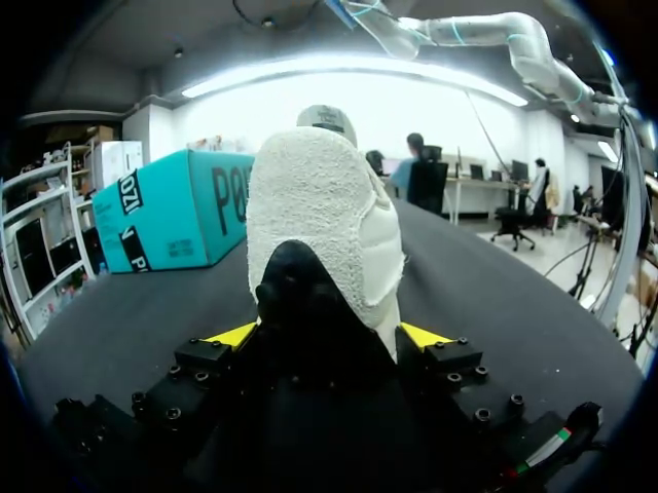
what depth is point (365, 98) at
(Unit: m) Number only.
2.56
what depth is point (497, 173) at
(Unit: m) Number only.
2.69
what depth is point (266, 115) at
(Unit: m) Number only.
2.63
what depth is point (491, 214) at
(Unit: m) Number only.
3.15
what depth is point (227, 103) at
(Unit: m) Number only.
2.52
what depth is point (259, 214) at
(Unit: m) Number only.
0.08
